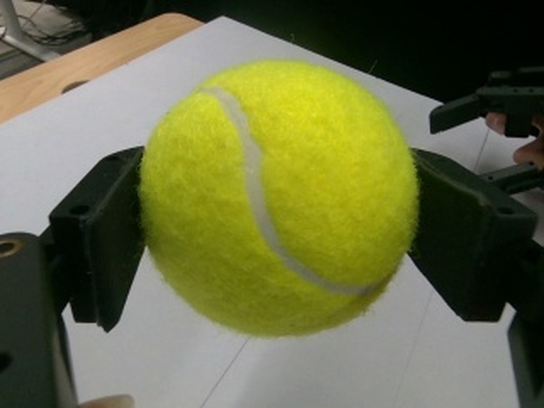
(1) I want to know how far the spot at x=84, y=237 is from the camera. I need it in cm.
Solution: approximately 6.8 centimetres
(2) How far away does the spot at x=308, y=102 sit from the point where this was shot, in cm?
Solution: approximately 6.3 centimetres
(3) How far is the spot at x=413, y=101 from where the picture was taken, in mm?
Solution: approximately 471 millimetres
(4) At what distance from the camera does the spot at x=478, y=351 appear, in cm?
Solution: approximately 25.6 centimetres
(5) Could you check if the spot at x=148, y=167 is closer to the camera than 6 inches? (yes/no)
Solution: yes
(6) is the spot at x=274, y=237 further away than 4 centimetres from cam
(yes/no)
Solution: yes
